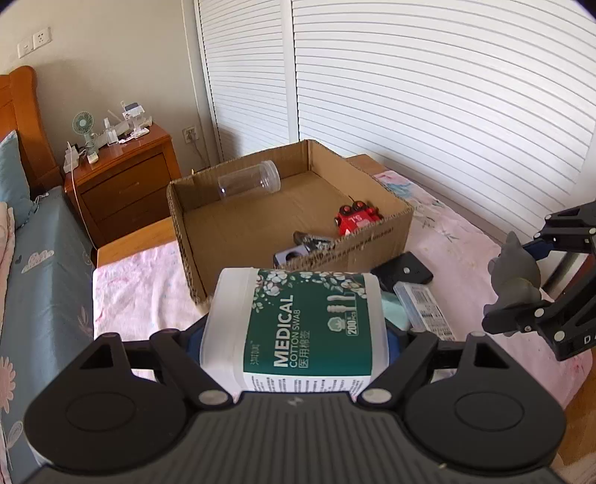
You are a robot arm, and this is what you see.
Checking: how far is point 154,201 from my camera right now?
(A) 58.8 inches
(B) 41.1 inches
B
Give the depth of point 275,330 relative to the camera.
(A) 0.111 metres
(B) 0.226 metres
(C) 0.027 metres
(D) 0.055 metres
A
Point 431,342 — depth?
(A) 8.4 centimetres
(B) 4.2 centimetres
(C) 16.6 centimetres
A
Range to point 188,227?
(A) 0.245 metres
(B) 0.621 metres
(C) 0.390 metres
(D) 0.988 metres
C
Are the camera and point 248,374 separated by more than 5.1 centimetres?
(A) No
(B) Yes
B
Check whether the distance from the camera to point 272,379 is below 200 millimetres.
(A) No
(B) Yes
B
